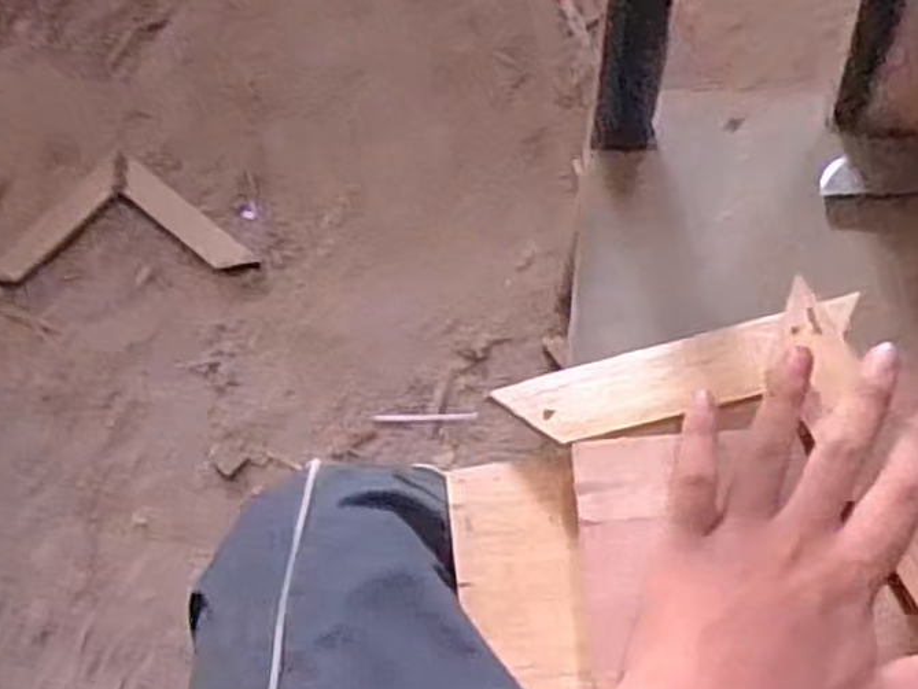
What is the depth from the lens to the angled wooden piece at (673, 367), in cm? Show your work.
Edge pixels: (494, 402), (855, 306)
Real span across the line of sight: about 16.8 cm
Span in pixels = sqrt((855 - 494)^2 + (402 - 306)^2) = 374 px
Focal length: about 970 px
Depth = focal length * real span / span in pixels = 970 * 16.8 / 374 = 43.6 cm
